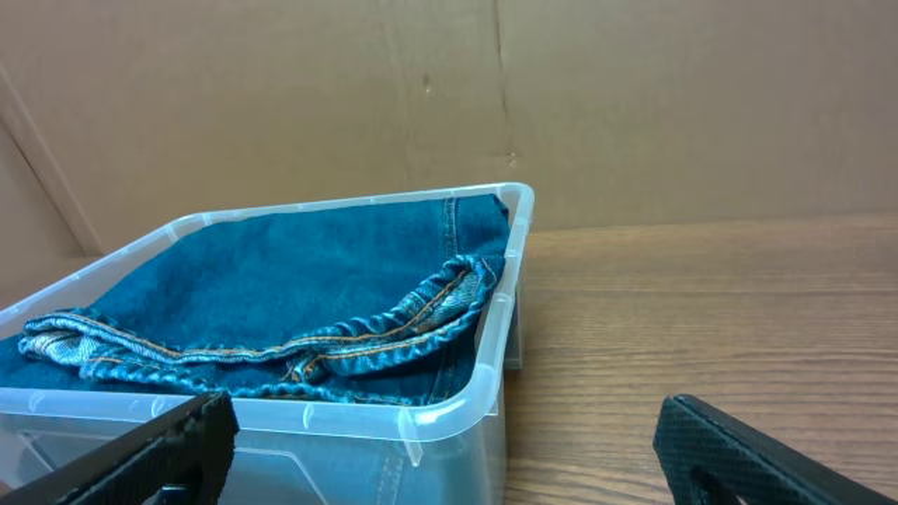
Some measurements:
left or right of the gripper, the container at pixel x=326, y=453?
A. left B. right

A

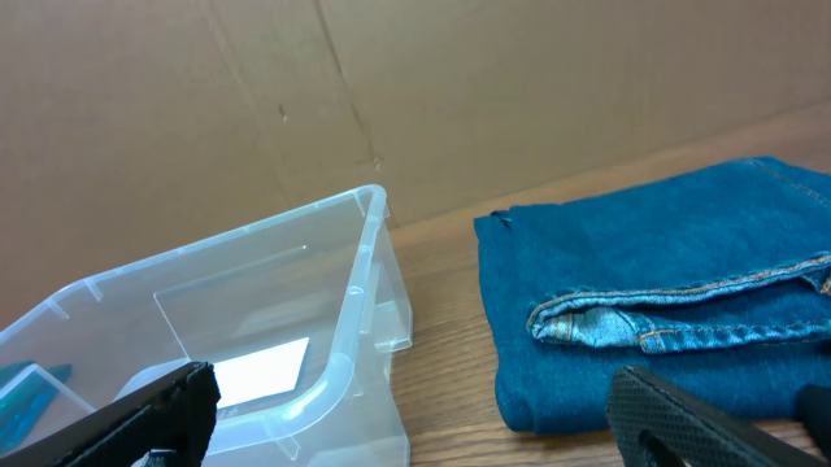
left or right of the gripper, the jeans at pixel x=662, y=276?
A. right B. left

A

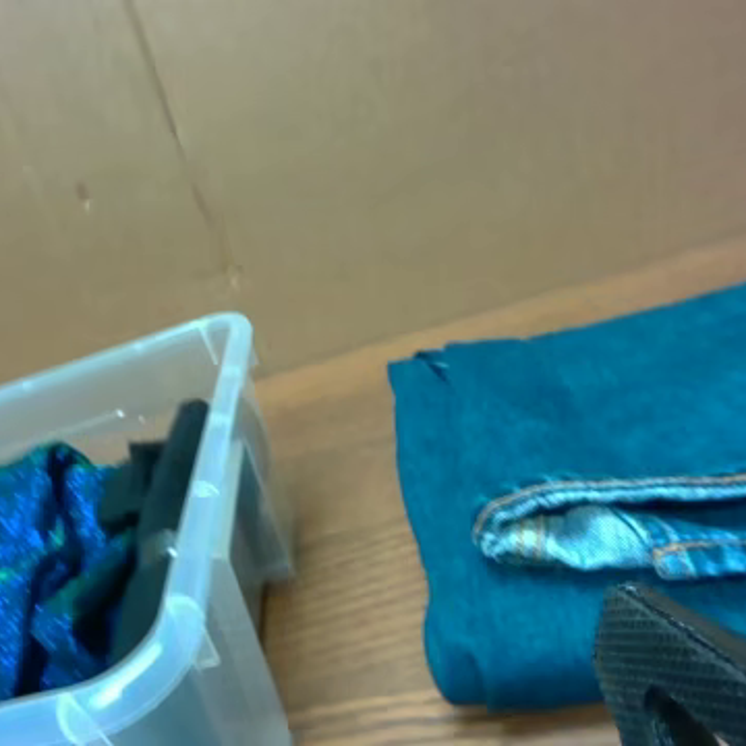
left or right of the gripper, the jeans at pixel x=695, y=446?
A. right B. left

A

